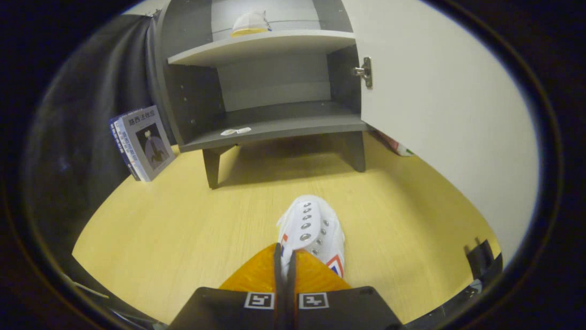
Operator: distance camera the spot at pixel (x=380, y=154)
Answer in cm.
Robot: approx. 42.0 cm
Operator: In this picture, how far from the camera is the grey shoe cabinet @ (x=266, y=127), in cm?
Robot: approx. 29.5 cm
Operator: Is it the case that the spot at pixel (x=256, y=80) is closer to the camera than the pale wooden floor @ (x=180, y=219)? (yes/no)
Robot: no
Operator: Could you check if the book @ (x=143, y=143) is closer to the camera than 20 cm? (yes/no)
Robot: no
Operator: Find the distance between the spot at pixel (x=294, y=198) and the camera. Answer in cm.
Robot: approx. 30.9 cm
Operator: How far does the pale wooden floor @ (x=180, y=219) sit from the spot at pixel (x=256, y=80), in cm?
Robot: approx. 46.9 cm
